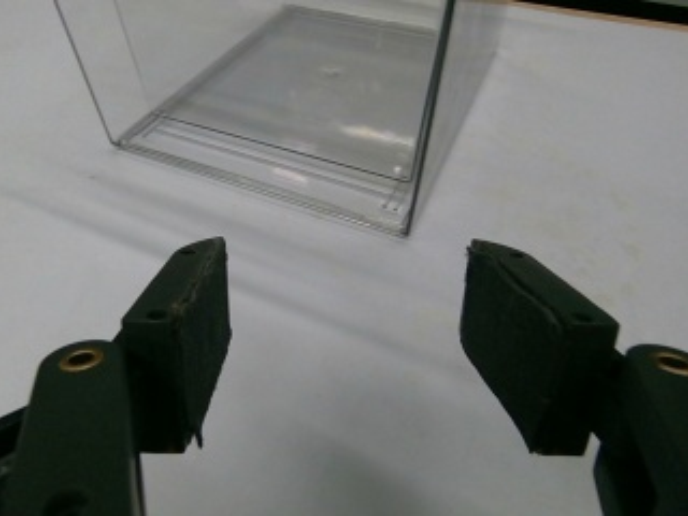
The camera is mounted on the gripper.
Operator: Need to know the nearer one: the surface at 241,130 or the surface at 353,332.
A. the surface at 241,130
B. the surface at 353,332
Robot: B. the surface at 353,332
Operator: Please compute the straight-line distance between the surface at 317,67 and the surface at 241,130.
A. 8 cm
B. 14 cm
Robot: A. 8 cm
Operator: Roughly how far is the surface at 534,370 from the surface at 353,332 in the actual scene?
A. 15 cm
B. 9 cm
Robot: B. 9 cm
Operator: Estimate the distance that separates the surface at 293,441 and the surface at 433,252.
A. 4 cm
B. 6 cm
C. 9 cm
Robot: C. 9 cm
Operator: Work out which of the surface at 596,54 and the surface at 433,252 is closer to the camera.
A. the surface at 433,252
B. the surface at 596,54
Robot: A. the surface at 433,252
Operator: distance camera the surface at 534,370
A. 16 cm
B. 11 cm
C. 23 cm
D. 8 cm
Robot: D. 8 cm
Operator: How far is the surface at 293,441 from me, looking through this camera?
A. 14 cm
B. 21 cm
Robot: A. 14 cm
